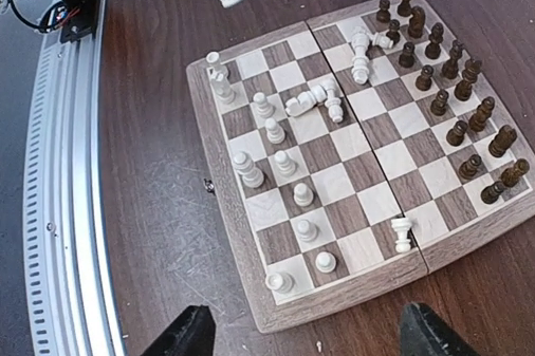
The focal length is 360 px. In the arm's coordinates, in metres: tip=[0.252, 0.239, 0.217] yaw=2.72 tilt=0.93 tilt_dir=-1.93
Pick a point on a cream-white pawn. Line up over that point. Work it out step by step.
Cream-white pawn: pixel (245, 167)
Where the gripper would land: (329, 319)
Gap right in the picture ≈ -0.062 m
Gap up in the picture ≈ 0.120 m
Picture right, in the arm's axes = (cos(yaw), sin(yaw)) = (cos(2.72), sin(2.72)) = (-0.912, 0.409)
Picture up, in the arm's axes = (-sin(yaw), cos(yaw)) = (-0.409, -0.912)
Move = gap right × picture right + gap up × picture up = -0.062 × (-0.912, 0.409) + 0.120 × (-0.409, -0.912) = (0.007, -0.135) m
Goal = tip + move = (0.252, 0.239) + (0.007, -0.135) = (0.259, 0.104) m
Length of the move = √(0.007² + (-0.135)²) = 0.135 m
Lined up before moving (within 0.02 m)? 0.135 ≥ 0.02, so no
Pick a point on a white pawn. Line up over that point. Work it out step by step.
White pawn: pixel (276, 135)
Where the gripper would land: (329, 319)
Gap right in the picture ≈ -0.040 m
Gap up in the picture ≈ 0.157 m
Picture right, in the arm's axes = (cos(yaw), sin(yaw)) = (cos(2.72), sin(2.72)) = (-0.912, 0.409)
Picture up, in the arm's axes = (-sin(yaw), cos(yaw)) = (-0.409, -0.912)
Move = gap right × picture right + gap up × picture up = -0.040 × (-0.912, 0.409) + 0.157 × (-0.409, -0.912) = (-0.028, -0.160) m
Goal = tip + move = (0.252, 0.239) + (-0.028, -0.160) = (0.224, 0.079) m
Length of the move = √((-0.028)² + (-0.160)²) = 0.162 m
Lined up before moving (within 0.02 m)? 0.162 ≥ 0.02, so no
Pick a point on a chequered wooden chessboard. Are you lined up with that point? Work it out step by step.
Chequered wooden chessboard: pixel (376, 167)
Where the gripper would land: (329, 319)
Gap right in the picture ≈ 0.046 m
Gap up in the picture ≈ 0.125 m
Picture right, in the arm's axes = (cos(yaw), sin(yaw)) = (cos(2.72), sin(2.72)) = (-0.912, 0.409)
Picture up, in the arm's axes = (-sin(yaw), cos(yaw)) = (-0.409, -0.912)
Move = gap right × picture right + gap up × picture up = 0.046 × (-0.912, 0.409) + 0.125 × (-0.409, -0.912) = (-0.093, -0.095) m
Goal = tip + move = (0.252, 0.239) + (-0.093, -0.095) = (0.159, 0.144) m
Length of the move = √((-0.093)² + (-0.095)²) = 0.133 m
Lined up (within 0.02 m)? 0.133 ≥ 0.02, so no
